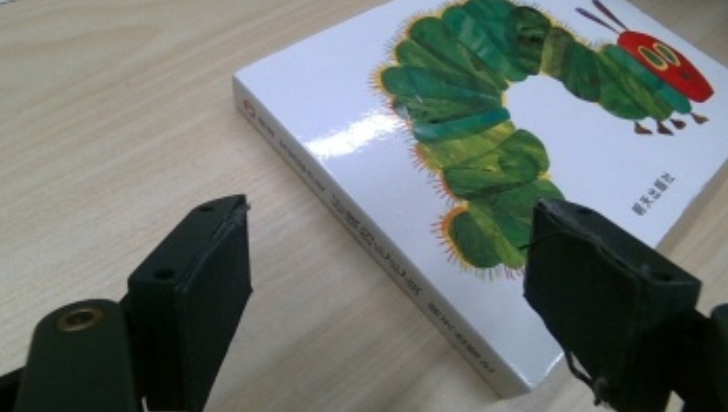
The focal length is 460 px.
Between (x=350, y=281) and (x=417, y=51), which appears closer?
(x=350, y=281)

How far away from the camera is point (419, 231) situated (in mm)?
134

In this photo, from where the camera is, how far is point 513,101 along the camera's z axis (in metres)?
0.17

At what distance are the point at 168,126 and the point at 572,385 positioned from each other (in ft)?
0.49

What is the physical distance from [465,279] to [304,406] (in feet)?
0.18

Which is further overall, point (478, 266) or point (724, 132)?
point (724, 132)

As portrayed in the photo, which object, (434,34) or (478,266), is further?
(434,34)

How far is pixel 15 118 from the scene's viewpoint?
0.480 feet

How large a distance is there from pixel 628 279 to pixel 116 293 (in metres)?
0.12

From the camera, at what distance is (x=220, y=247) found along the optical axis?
3.02 inches

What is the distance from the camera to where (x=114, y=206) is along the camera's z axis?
0.14 metres

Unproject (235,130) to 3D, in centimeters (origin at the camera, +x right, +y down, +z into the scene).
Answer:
(-4.5, -2.6, 15.7)

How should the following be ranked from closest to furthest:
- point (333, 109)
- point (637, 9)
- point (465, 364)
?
1. point (465, 364)
2. point (333, 109)
3. point (637, 9)

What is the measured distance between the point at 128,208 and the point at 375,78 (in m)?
0.09

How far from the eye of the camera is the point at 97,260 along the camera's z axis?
127mm

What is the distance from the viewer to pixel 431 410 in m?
0.12

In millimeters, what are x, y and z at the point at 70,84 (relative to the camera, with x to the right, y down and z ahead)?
(-104, -43, 156)

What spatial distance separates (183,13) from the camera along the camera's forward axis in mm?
182

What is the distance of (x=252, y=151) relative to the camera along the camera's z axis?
6.06 inches

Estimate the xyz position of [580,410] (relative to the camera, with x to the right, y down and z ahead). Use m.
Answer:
(0.060, 0.057, 0.128)

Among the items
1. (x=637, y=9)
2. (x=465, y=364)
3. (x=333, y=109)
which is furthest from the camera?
(x=637, y=9)

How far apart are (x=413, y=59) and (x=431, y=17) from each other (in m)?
0.03

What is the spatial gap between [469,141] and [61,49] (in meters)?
0.15
